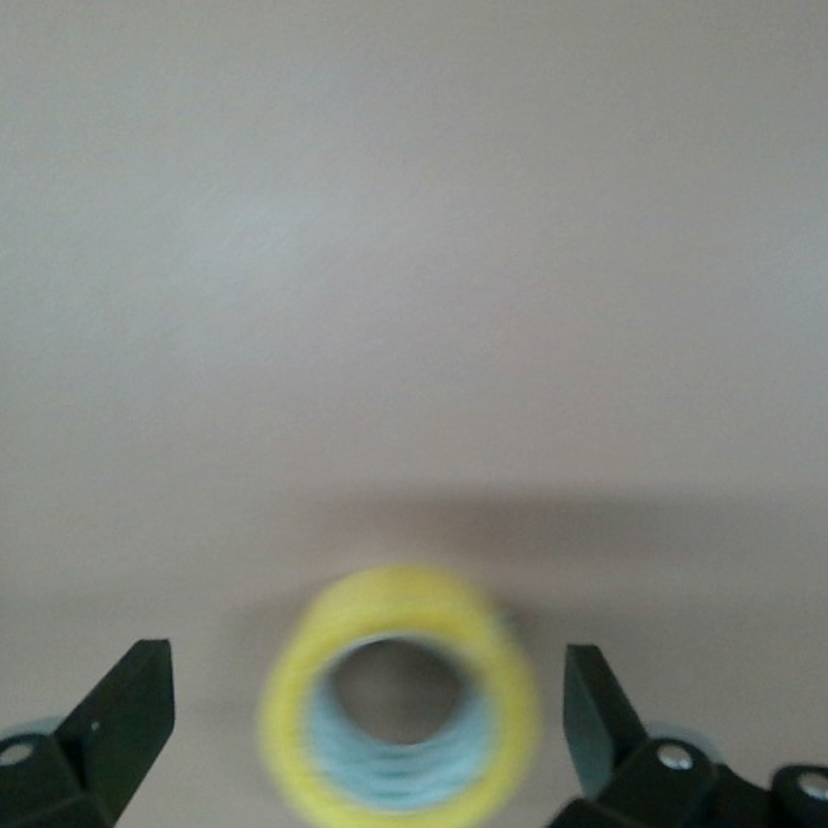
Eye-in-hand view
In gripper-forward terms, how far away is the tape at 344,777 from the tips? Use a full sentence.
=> The fingertips would draw even with the tape at 344,777 after a forward move of 104 millimeters.
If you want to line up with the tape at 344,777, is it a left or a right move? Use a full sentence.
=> Relative to the end effector, the tape at 344,777 falls on the left.
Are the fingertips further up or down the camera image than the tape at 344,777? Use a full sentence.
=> The fingertips are further up in the camera image.
